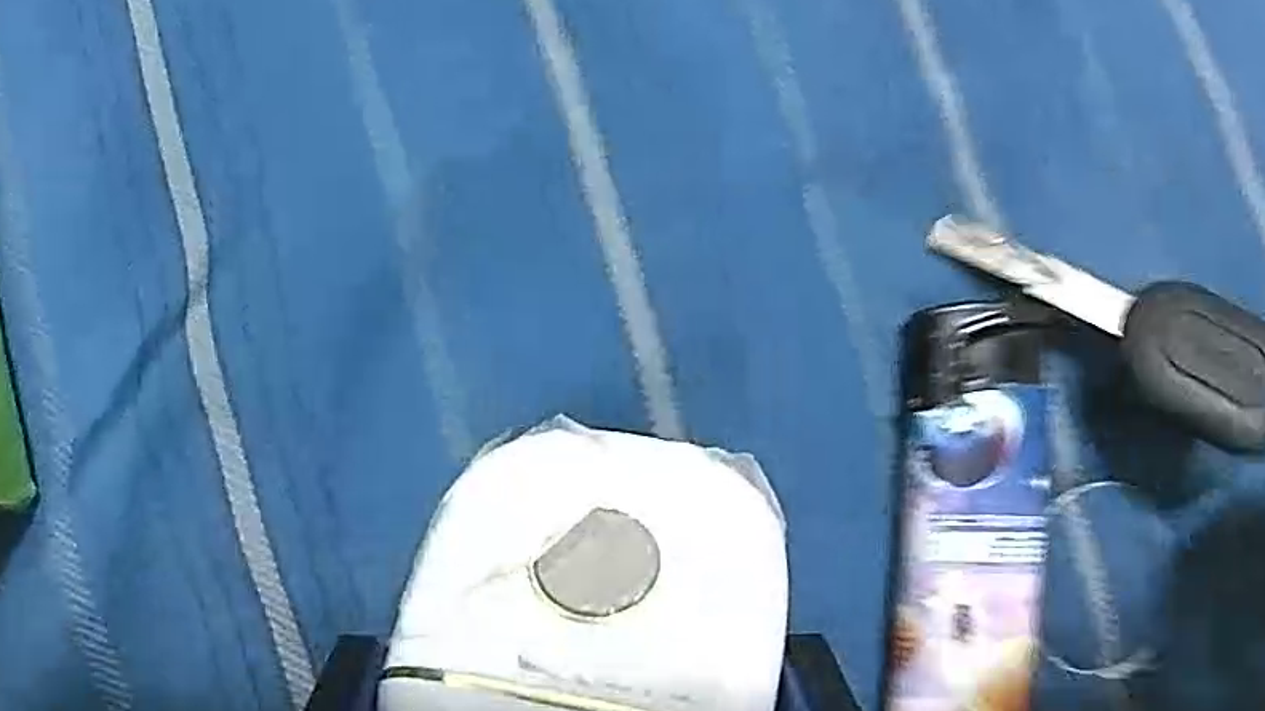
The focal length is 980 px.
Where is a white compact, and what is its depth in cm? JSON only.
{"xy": [581, 671], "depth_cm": 9.7}
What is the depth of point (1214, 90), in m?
0.174
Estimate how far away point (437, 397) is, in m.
0.163
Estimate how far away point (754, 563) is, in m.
0.111
